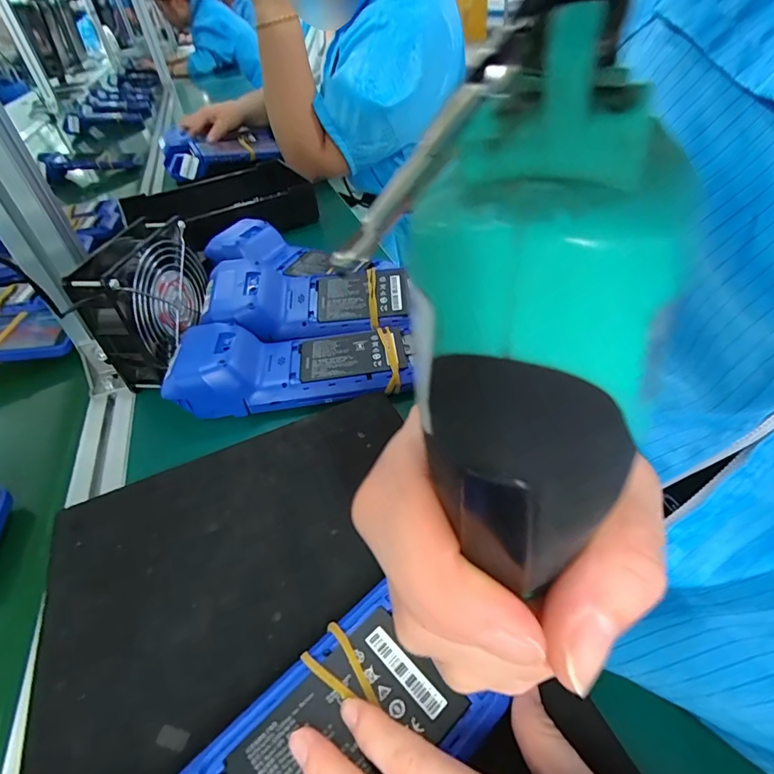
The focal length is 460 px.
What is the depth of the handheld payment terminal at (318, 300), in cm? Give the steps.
Endpoints: (206, 297), (409, 310)
True size ≈ 19.9 cm
Size in the image = sqrt((409 - 206)^2 + (310 - 297)^2) = 203 px
Distance from the camera = focal length * true size / size in the image = 460 * 19.9 / 203 = 45.1 cm
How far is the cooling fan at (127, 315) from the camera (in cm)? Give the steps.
Endpoints: (83, 263), (162, 383)
True size ≈ 13.1 cm
Size in the image = sqrt((162 - 83)^2 + (383 - 263)^2) = 144 px
Distance from the camera = focal length * true size / size in the image = 460 * 13.1 / 144 = 41.8 cm
